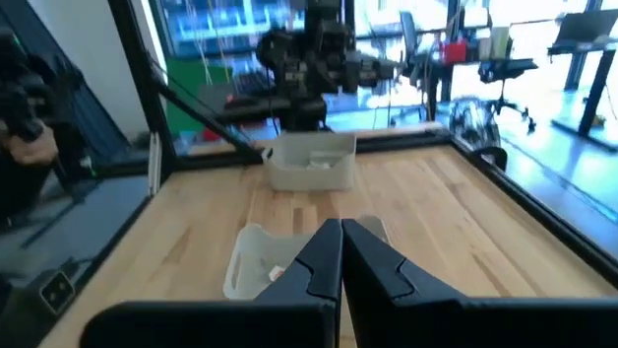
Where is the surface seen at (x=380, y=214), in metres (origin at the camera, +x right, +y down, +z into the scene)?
(0.131, 0.074, 0.581)

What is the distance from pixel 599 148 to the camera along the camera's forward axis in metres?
2.572

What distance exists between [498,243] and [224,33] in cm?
349.1

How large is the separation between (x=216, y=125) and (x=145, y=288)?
0.421 meters

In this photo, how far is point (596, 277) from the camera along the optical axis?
1.331 feet

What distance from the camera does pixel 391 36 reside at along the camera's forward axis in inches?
128.06

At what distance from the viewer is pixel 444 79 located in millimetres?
2945

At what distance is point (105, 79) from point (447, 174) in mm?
3599

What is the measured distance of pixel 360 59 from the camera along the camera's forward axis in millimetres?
567

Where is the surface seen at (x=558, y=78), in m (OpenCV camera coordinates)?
(2.719, -1.040, 3.396)

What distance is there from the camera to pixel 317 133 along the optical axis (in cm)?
76.4

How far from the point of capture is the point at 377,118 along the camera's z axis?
3537mm

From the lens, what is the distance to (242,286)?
409 mm

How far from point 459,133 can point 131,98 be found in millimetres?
3187

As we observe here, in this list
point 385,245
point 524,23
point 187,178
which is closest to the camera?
point 385,245

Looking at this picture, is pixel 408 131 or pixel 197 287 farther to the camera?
pixel 408 131

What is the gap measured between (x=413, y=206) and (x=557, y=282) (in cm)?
24.1

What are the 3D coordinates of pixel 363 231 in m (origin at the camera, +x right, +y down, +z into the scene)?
(0.016, 0.017, 0.093)

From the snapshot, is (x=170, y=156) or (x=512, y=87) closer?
(x=170, y=156)

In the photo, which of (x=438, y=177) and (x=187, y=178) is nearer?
(x=438, y=177)

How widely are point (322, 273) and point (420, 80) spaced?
3.174m

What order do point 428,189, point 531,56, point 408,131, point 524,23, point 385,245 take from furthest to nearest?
1. point 524,23
2. point 531,56
3. point 408,131
4. point 428,189
5. point 385,245

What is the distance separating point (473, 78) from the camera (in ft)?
10.638
